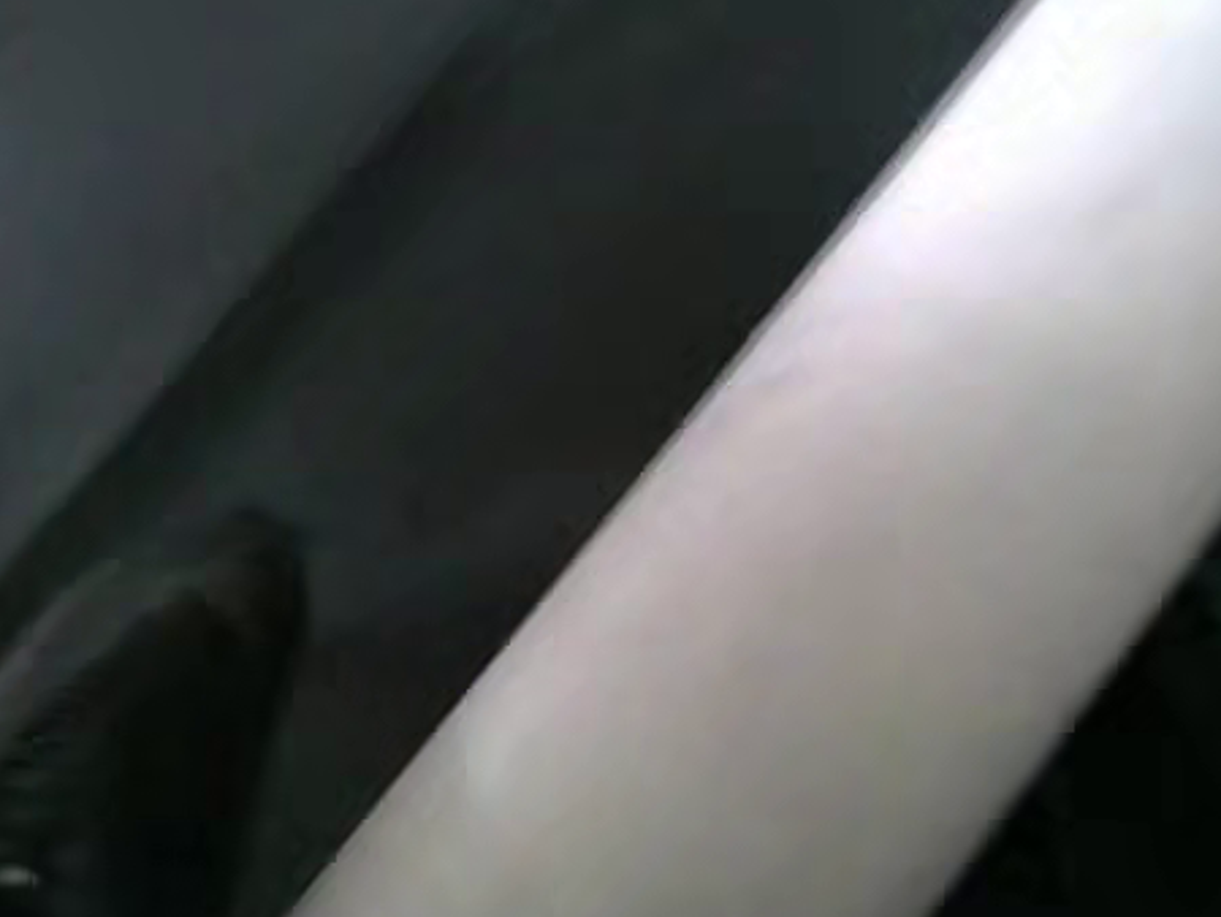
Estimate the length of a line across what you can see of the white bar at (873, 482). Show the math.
Actual span ≈ 3.1 cm
Edges: (732, 369), (1109, 672)
Apparent span = √((1109 - 732)² + (672 - 369)²) = 484 px
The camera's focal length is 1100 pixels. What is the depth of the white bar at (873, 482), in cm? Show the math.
Distance = focal length · actual span / apparent span = 1100 · 3.1 / 484 = 7.0 cm
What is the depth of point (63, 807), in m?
0.06
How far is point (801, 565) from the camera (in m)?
0.07
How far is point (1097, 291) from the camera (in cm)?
7.2
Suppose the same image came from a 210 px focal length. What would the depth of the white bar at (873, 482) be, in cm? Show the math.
Distance = focal length · actual span / apparent span = 210 · 3.1 / 484 = 1.3 cm
